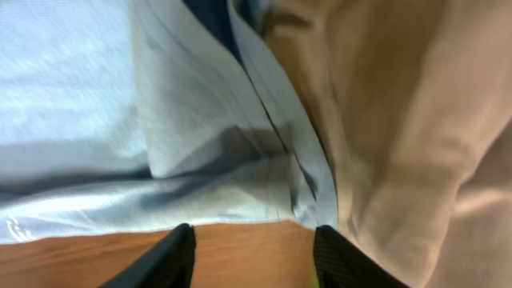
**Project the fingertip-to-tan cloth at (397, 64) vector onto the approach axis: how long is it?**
About 9 millimeters

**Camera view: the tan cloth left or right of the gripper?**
Right

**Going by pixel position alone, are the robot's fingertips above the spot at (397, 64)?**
No

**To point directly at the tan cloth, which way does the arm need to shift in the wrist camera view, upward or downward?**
Up

